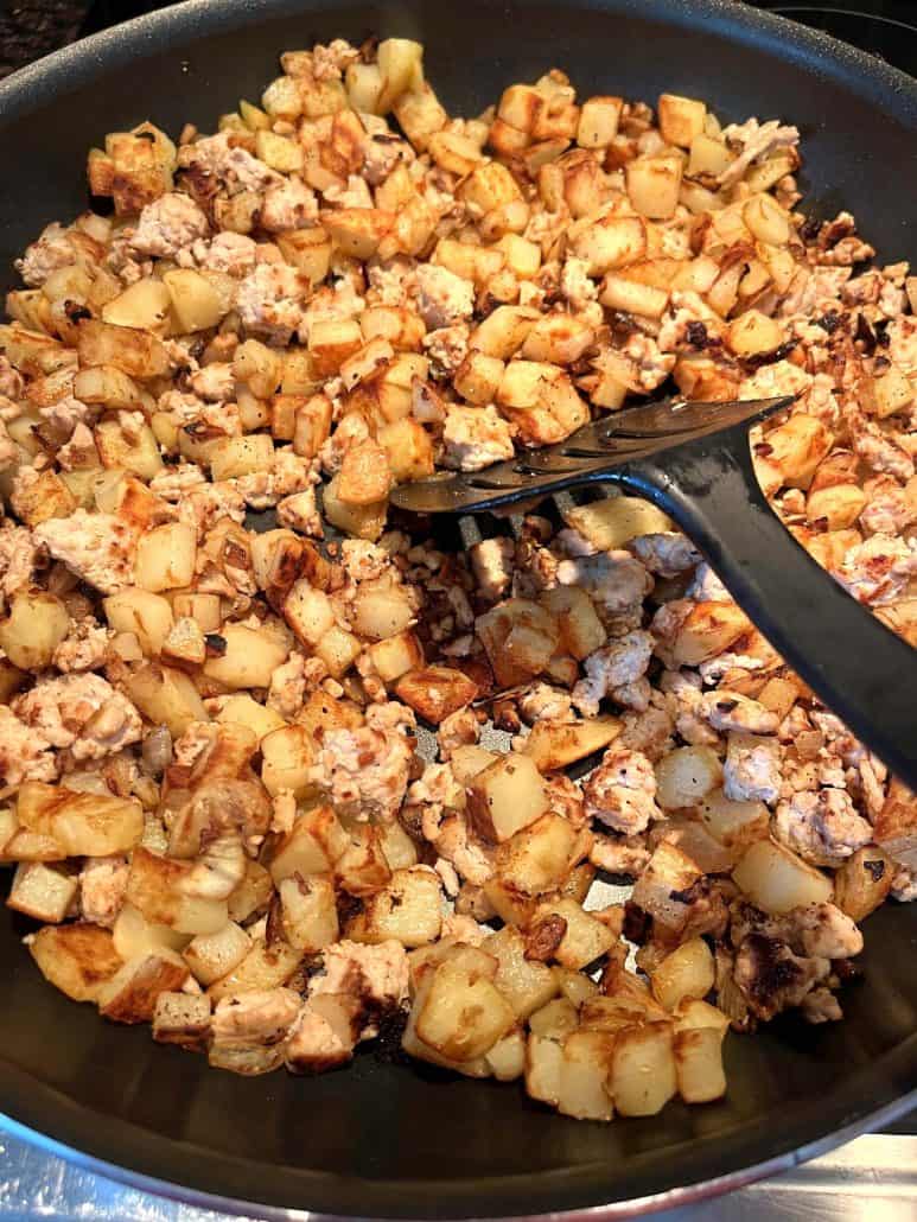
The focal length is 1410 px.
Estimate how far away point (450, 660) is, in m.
0.349
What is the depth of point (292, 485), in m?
0.366
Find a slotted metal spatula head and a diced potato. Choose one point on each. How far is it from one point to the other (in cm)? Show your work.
Slotted metal spatula head: at (583, 453), depth ≈ 32.2 cm
Diced potato: at (80, 819), depth ≈ 30.2 cm
Offset in the image plane ≈ 13.6 cm
Depth offset = 32.2 - 30.2 = 2.0 cm
Straight-line distance = sqrt(offset in the image plane^2 + depth offset^2) = sqrt(13.6^2 + 2.0^2) = 13.7 cm
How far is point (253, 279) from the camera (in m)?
0.374
